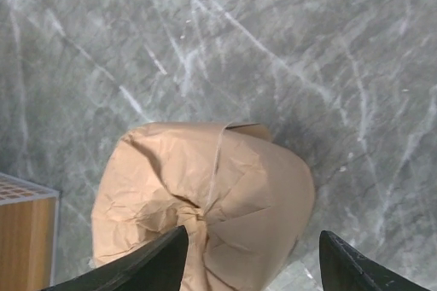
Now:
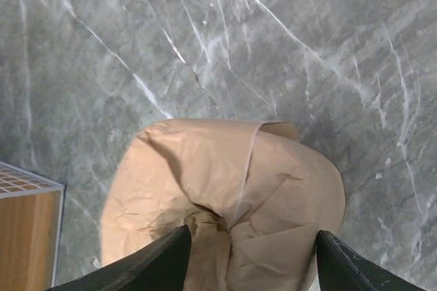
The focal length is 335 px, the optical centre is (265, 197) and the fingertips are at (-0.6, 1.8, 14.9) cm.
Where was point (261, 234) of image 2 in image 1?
[230, 218]
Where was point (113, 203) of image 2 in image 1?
[102, 198]
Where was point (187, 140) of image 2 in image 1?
[164, 140]
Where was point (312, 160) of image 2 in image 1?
[277, 155]
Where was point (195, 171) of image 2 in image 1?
[173, 166]
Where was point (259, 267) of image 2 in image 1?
[230, 246]
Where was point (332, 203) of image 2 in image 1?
[298, 193]
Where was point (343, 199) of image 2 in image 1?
[312, 191]
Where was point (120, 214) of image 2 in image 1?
[109, 208]
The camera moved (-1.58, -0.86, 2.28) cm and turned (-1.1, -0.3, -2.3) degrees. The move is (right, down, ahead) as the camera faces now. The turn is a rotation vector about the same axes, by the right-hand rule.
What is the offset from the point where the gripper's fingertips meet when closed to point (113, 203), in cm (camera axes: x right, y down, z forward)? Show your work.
Same point in image 1: (102, 198)
Lens distortion: small
Corrected for the turn = (102, 198) rotated by (1.1, 0.3, 2.3) degrees = (104, 185)
Parallax in y = 185 - 203 = -18 px
Pixels from centre = 185 - 197 = -12 px
Depth = (focal length * move down - pixels from centre * move ahead) / parallax = (335 * (-0.86) - (-12) * 2.28) / (-18) = (-288.1 - (-27.36)) / (-18) = -260.74 / (-18) = 14.5 cm
Right of the camera = (x - centre x) * depth / focal length = (113 - 265) * 14.5 / 335 = -6.6 cm
Down from the camera = (y - centre y) * depth / focal length = (203 - 197) * 14.5 / 335 = 0.3 cm
From the fingertips = (right, down, depth) - fingertips = (-6.6, 0.3, 14.5) - (-0.6, 1.8, 14.9) = (-6.0, -1.5, -0.4) cm
If I closed now, would that point be between the fingertips? no
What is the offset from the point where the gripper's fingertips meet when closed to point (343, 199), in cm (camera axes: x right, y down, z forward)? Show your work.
Same point in image 1: (312, 191)
Lens distortion: small
Corrected for the turn = (312, 191) rotated by (1.1, 0.3, 2.3) degrees = (314, 186)
Parallax in x = 314 - 343 = -29 px
Pixels from centre = 314 - 265 = 49 px
Depth = (focal length * move right - pixels from centre * move ahead) / parallax = (335 * (-1.58) - 49 * 2.28) / (-29) = (-529.3 - 111.72) / (-29) = -641.02 / (-29) = 22.1 cm
Right of the camera = (x - centre x) * depth / focal length = (343 - 265) * 22.1 / 335 = 5.1 cm
Down from the camera = (y - centre y) * depth / focal length = (199 - 197) * 22.1 / 335 = 0.1 cm
From the fingertips = (right, down, depth) - fingertips = (5.1, 0.1, 22.1) - (-0.6, 1.8, 14.9) = (5.7, -1.7, 7.2) cm
If I closed now, would that point be between the fingertips? no
